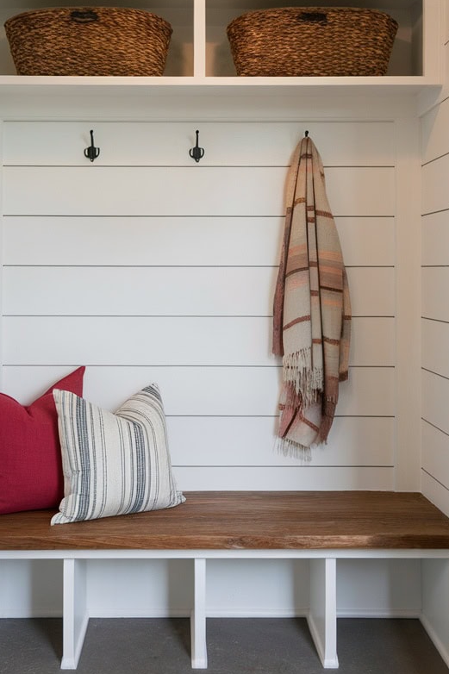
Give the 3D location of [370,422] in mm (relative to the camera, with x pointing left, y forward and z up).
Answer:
(-517, 2694, -302)

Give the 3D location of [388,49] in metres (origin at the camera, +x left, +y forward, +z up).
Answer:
(-0.53, 2.35, 0.92)

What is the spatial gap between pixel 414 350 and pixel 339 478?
20.9 inches

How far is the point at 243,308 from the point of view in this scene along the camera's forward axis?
8.71 ft

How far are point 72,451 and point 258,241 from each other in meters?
0.96

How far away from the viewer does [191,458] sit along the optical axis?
269 cm

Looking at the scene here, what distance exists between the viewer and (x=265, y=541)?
2.29m

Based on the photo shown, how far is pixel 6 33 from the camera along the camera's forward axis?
2.33 m

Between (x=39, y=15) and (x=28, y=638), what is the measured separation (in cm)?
201

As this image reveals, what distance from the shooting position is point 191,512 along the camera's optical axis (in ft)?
8.11

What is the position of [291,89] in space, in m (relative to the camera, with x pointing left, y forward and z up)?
(-0.22, 2.41, 0.82)

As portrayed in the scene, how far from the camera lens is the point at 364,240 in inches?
104

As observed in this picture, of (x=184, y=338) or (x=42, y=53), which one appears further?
(x=184, y=338)

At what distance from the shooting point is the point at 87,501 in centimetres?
236

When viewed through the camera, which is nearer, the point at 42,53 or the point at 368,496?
the point at 42,53

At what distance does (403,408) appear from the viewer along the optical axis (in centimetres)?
268

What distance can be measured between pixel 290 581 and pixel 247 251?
1.18 m

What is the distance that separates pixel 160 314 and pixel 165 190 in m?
0.44

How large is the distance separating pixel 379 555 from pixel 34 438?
3.72ft

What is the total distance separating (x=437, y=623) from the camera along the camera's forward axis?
2503 millimetres
